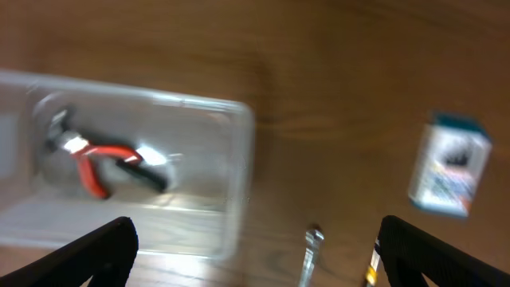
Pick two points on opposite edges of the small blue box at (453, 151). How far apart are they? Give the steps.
Physical size: about 15.2 cm
Opposite edges: (437, 212), (464, 116)
Size in pixels = sqrt((464 - 437)^2 + (212 - 116)^2) = 100 px
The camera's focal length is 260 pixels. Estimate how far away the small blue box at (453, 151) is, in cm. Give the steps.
Distance from the camera = focal length * physical size / size in pixels = 260 * 15.2 / 100 = 39.5 cm
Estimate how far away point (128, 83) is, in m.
0.362
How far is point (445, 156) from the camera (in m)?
0.377
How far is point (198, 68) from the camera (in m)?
0.364
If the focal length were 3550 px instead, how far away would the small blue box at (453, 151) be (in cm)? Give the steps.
Distance from the camera = focal length * physical size / size in pixels = 3550 * 15.2 / 100 = 539.6 cm
